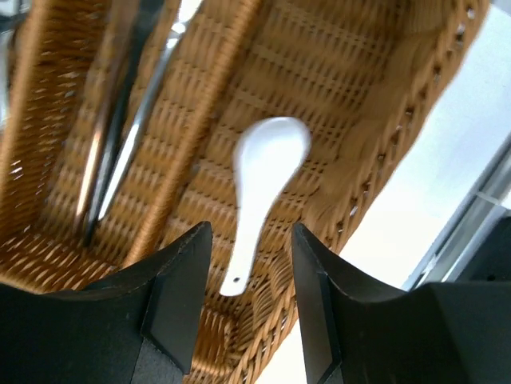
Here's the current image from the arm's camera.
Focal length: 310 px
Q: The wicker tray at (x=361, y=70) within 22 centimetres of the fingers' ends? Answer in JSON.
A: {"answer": true}
